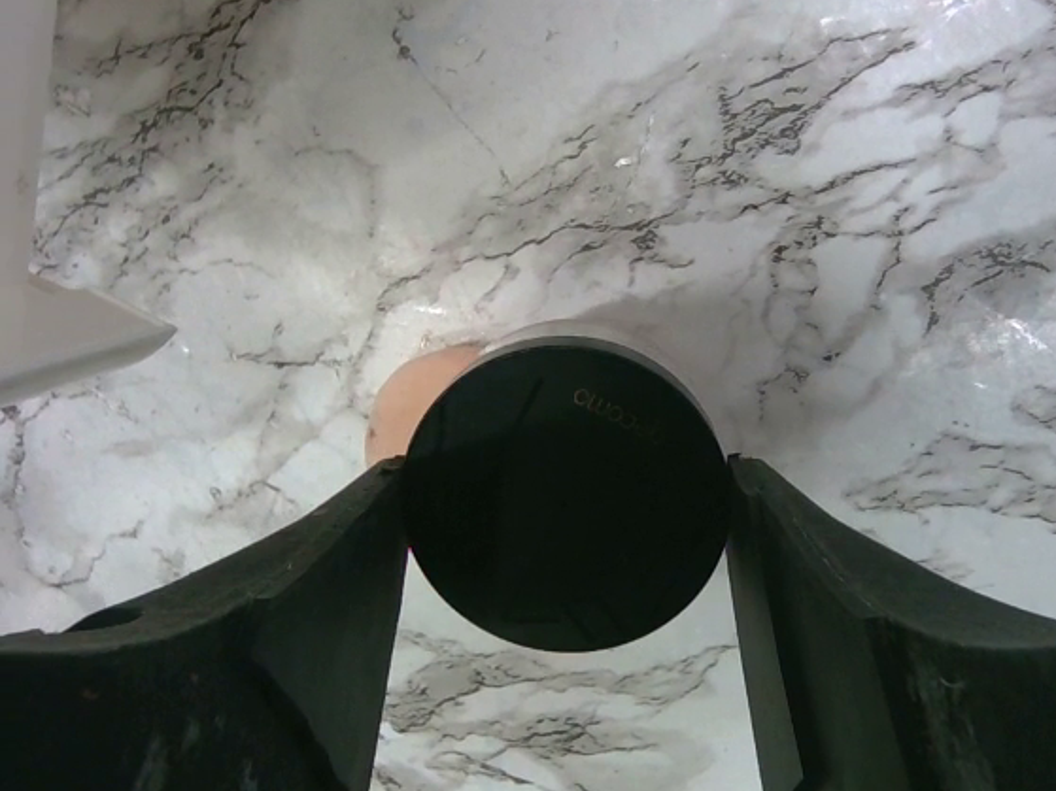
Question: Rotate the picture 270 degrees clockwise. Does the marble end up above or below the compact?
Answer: above

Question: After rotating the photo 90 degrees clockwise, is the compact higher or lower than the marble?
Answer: higher

